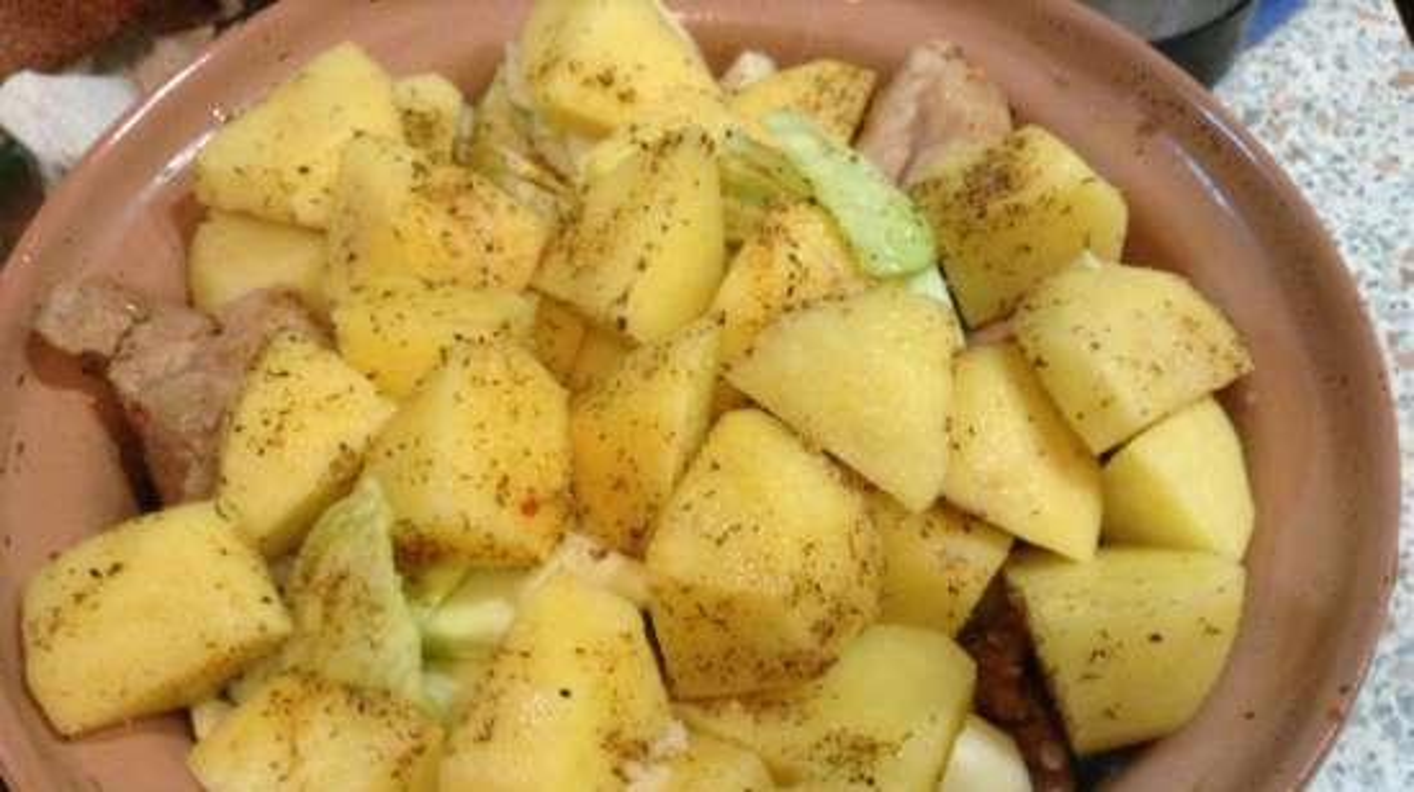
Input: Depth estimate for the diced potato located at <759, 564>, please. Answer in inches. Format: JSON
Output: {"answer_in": 16.7}
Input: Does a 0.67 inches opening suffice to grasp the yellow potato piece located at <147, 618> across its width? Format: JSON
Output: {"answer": false}
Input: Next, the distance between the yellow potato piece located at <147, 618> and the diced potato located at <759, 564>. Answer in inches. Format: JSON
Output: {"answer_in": 4.6}
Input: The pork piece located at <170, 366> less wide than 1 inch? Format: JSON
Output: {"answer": false}
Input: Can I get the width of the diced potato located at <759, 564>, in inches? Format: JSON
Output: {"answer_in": 1.7}
